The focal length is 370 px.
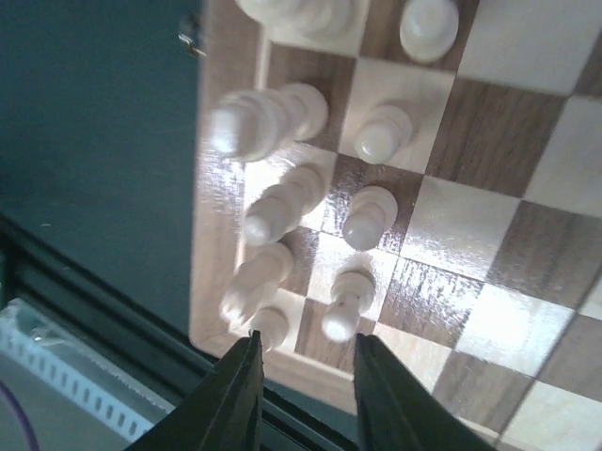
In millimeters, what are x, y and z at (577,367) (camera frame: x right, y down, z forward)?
(95, 48, 124)

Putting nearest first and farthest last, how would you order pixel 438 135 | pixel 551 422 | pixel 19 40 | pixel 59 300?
pixel 438 135, pixel 551 422, pixel 19 40, pixel 59 300

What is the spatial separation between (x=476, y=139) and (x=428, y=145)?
0.014 metres

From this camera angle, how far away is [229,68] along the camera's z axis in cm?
12.8

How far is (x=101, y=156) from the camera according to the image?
0.193m

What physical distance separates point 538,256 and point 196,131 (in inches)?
5.66

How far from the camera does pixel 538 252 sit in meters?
0.115

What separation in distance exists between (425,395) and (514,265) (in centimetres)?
7.7

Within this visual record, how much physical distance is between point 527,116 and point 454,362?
0.297ft

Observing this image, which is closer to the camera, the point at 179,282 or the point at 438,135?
the point at 438,135

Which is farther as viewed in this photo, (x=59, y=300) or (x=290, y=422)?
(x=59, y=300)

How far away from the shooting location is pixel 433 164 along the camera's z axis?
11.6 cm

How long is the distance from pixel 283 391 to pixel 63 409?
0.709 ft

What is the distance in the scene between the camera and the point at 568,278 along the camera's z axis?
0.375 feet

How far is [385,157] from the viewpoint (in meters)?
0.095

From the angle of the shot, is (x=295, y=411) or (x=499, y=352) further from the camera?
(x=295, y=411)

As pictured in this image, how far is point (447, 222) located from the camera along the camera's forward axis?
0.121 metres

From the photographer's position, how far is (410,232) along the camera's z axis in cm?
12.7

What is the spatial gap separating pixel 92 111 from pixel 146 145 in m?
0.034

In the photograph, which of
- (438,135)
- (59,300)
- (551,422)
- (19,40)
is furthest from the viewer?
(59,300)

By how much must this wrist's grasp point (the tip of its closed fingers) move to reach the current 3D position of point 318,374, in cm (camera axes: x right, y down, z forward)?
(0.7, 3.3, 6.9)

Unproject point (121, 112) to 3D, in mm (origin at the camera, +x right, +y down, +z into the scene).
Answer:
(-86, -56, 178)

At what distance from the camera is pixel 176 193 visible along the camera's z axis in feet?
0.607

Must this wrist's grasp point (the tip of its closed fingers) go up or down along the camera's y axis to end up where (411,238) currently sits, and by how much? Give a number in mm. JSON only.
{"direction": "up", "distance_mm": 29}

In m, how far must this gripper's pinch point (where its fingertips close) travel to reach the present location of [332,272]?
0.052

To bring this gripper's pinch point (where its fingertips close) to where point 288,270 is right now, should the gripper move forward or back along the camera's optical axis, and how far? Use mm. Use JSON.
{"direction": "forward", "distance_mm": 49}

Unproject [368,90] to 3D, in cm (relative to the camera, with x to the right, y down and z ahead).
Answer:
(2.2, -4.3, 11.5)
